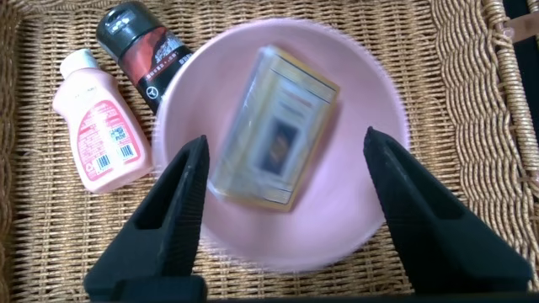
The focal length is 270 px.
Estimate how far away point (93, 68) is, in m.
0.215
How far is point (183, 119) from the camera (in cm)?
17.9
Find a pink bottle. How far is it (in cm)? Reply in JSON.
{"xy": [96, 122], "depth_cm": 20.2}
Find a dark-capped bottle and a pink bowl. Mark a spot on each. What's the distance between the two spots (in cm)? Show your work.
Dark-capped bottle: pixel (144, 46), depth: about 19.7 cm
Pink bowl: pixel (354, 202), depth: about 17.7 cm
Gap across the image: about 18.2 cm
Depth gap = 19.7 - 17.7 = 2.0 cm
Straight-line distance = sqrt(gap across the image^2 + depth gap^2) = sqrt(18.2^2 + 2.0^2) = 18.3 cm
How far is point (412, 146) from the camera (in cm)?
23.7
